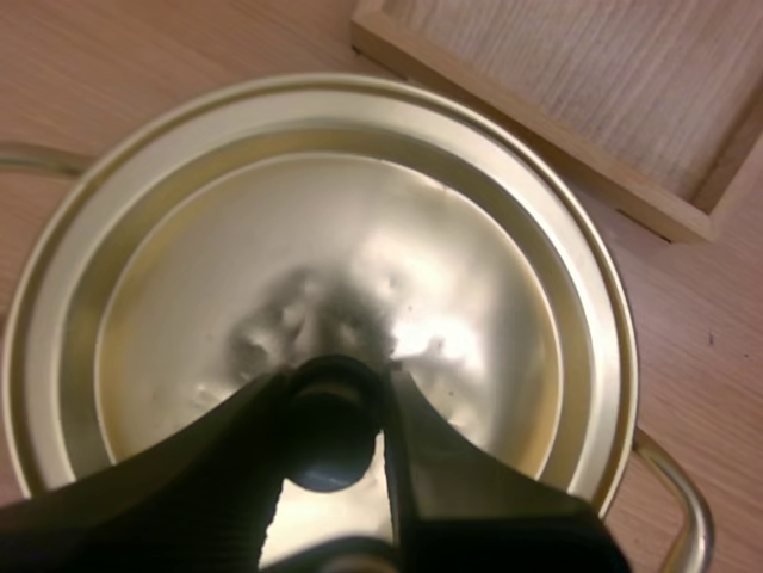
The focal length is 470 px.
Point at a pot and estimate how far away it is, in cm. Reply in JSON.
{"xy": [292, 220], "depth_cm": 13.4}
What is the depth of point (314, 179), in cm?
13.2
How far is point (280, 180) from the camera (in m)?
0.131
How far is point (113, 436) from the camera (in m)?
0.136
